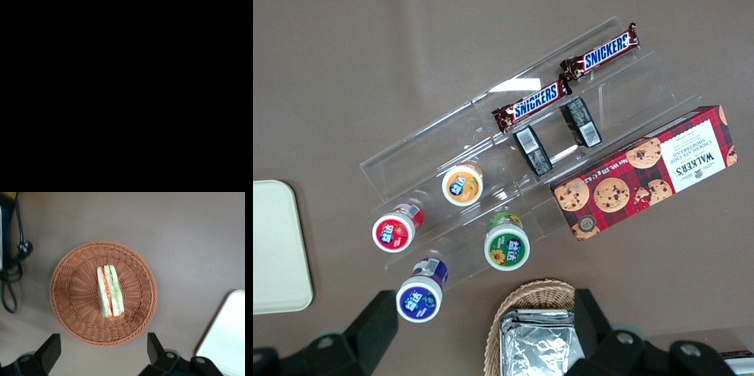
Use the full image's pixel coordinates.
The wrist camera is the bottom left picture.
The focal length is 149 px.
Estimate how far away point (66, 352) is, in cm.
49.2
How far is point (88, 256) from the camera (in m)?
0.408
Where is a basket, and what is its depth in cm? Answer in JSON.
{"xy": [73, 314], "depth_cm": 45.0}
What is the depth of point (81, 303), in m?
0.450
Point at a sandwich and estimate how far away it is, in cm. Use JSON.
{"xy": [110, 292], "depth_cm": 36.0}
